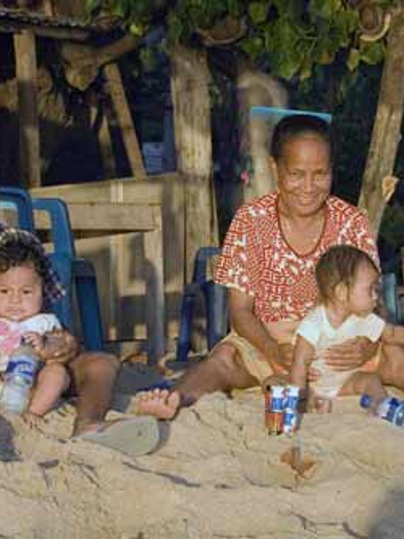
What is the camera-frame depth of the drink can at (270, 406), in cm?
392.8
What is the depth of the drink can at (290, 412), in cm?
391.4
